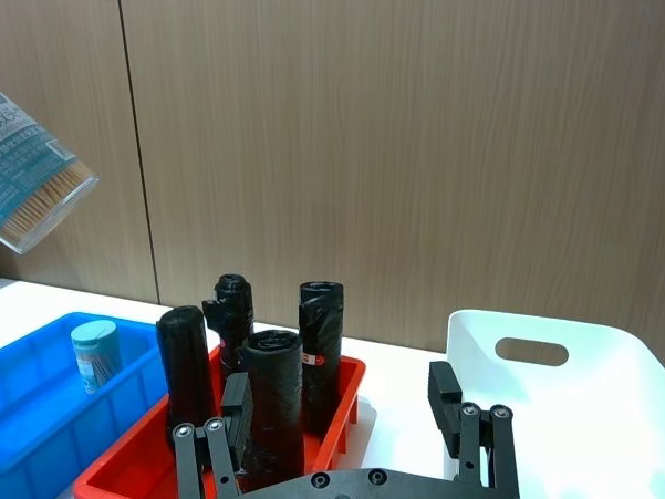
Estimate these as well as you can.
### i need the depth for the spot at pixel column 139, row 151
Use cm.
Approximately 66.7 centimeters.

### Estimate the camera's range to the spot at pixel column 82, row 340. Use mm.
Approximately 483 millimeters.

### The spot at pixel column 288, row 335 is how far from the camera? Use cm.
Approximately 35.7 centimeters.

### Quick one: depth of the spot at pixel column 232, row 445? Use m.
Approximately 0.136 meters.

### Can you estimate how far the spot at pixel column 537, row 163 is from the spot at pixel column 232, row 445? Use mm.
Approximately 497 millimeters.

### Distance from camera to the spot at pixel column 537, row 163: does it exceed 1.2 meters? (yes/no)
No.

